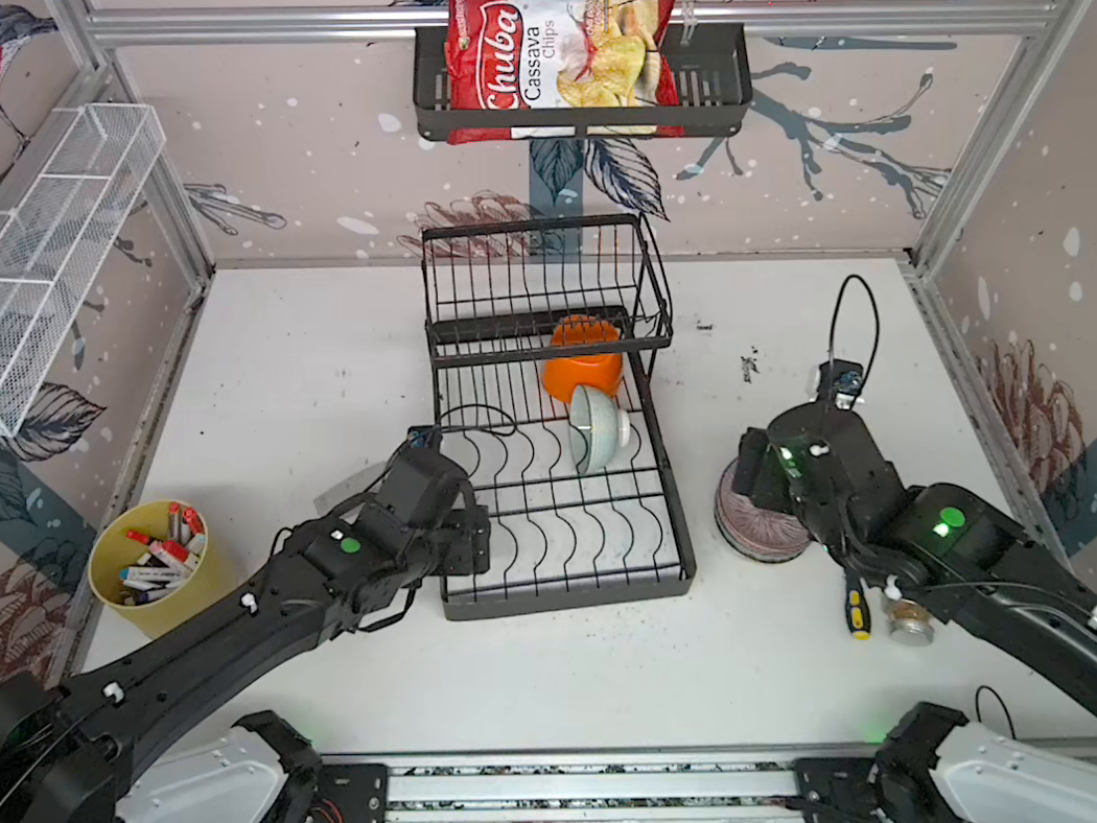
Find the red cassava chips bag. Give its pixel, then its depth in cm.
(505, 47), 88.7 cm
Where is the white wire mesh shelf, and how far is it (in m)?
(71, 198), 0.874 m
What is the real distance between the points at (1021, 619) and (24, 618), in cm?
95.6
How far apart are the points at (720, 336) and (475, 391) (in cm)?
38.0
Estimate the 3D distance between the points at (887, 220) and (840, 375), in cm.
66.0
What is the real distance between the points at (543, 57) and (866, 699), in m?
0.797
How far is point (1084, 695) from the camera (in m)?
0.465
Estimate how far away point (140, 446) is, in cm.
107.4
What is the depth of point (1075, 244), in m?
0.927
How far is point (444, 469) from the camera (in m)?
0.667
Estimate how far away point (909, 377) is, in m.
1.092
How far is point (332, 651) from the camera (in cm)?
85.6
